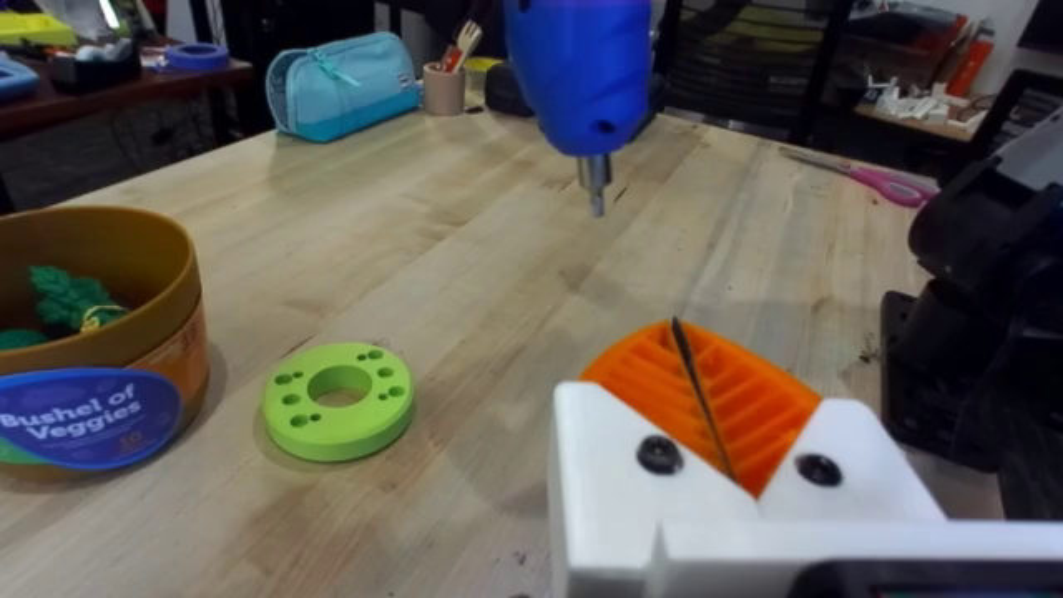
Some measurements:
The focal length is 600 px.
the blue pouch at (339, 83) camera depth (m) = 0.716
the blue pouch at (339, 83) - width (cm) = 11.0
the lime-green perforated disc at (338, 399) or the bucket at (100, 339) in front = bucket
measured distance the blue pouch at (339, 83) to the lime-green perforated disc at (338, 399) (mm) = 481
